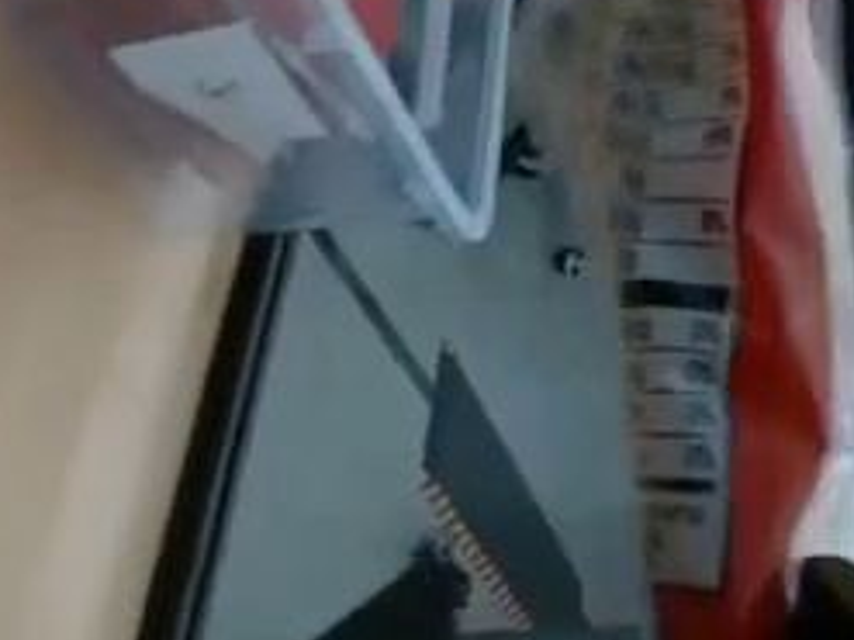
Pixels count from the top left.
Q1. Depth to the white label at (212, 74), please. (Unit: centimetres) Reply in plain English.
A1. It's roughly 41.5 centimeters from the lens.

Q2. Before I do anything, I need to know how wide the white label at (212, 74) is. (Unit: centimetres) Reply in plain English.
A2. I'd estimate 6.7 centimeters.

